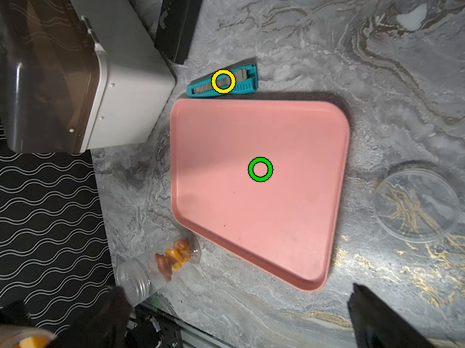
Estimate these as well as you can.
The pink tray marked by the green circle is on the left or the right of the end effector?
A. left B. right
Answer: B.
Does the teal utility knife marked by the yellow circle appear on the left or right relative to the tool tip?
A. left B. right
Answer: A.
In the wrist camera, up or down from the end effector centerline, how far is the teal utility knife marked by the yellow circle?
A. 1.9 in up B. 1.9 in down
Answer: A.
